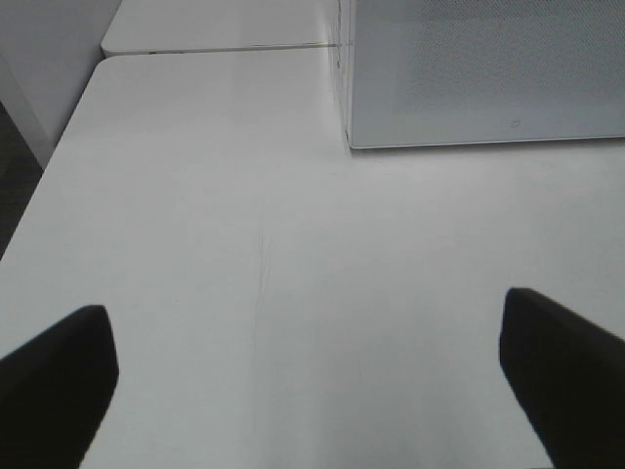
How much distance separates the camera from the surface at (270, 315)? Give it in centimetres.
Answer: 41.1 cm
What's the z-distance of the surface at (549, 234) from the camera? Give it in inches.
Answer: 17.9 in
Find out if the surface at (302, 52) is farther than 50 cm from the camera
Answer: Yep
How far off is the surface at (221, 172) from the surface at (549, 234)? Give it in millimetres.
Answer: 338 mm
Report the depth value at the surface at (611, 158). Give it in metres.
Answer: 0.517 m
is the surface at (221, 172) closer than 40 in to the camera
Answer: Yep
